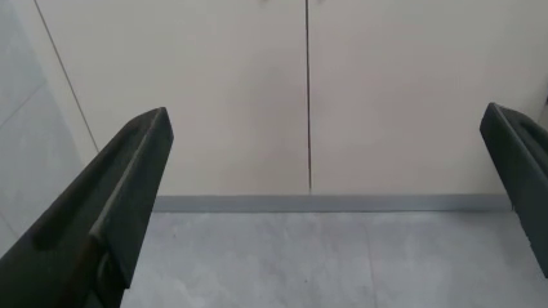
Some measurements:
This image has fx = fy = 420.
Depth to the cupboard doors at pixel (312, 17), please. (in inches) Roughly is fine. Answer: The camera is 23 in from the cupboard doors at pixel (312, 17).
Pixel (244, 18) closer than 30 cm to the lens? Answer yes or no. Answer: No.
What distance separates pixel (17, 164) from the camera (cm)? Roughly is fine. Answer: Roughly 63 cm.
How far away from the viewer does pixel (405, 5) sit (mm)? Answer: It's roughly 563 mm from the lens.
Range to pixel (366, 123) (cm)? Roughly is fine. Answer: The camera is 71 cm from pixel (366, 123).
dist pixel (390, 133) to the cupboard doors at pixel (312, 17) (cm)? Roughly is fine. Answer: Close to 25 cm.
